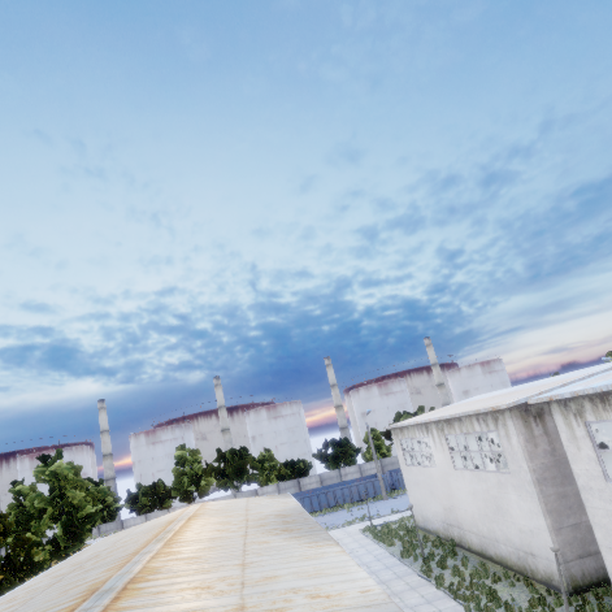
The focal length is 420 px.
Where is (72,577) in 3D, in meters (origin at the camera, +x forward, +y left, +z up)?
(13.96, 8.59, -10.07)

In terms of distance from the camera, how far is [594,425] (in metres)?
15.9

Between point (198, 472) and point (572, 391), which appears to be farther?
point (198, 472)

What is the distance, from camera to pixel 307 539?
13715 millimetres

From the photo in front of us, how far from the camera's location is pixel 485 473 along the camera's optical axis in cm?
2107

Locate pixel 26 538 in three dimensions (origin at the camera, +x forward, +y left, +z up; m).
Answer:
(22.33, 16.29, -13.73)

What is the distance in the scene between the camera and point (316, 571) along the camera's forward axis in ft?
33.1

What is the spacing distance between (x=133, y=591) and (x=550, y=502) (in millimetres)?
16871

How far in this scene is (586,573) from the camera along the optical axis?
16.6 metres

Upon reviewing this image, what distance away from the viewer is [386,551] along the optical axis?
2686 centimetres

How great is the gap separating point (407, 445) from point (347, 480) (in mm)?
27614

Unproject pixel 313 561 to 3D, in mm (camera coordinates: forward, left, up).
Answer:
(10941, -211, -7282)

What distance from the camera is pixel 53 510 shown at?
90.2 feet

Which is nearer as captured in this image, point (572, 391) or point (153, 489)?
point (572, 391)

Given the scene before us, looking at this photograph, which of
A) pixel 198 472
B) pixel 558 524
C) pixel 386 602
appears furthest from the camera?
pixel 198 472

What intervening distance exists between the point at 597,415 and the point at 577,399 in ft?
2.78

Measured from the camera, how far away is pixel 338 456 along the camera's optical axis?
56759mm

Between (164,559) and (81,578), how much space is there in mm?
3189

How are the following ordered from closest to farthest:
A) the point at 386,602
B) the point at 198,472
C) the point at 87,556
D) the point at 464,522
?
the point at 386,602 < the point at 87,556 < the point at 464,522 < the point at 198,472

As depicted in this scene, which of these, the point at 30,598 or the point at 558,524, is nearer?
the point at 30,598

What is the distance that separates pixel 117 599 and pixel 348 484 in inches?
1863

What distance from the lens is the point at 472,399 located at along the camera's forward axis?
31.7 m

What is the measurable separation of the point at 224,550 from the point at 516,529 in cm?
1430
